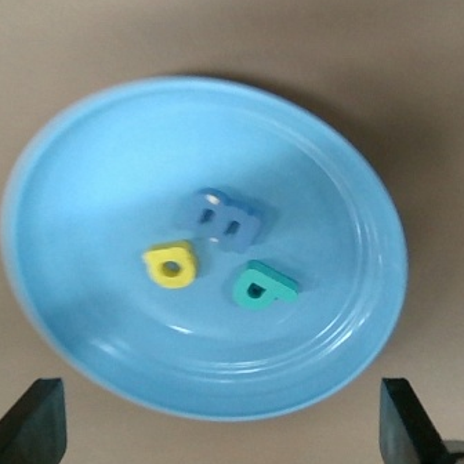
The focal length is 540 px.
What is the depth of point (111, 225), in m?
0.27
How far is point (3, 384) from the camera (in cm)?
34.3
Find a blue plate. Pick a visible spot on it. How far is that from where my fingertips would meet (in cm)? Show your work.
Where the fingertips would meet: at (224, 390), depth: about 16.4 cm
Blue plate: at (102, 188), depth: about 26.5 cm
Ahead = object depth - fingertip depth = 26.5 - 16.4 = 10.1 cm
Right of the fingertips: about -6.7 cm
Down from the fingertips: about -6.2 cm
Straight-line distance = sqrt(ahead^2 + right^2 + down^2) = sqrt(10.1^2 + (-6.7)^2 + (-6.2)^2) = 13.6 cm
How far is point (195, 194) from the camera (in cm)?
26.4
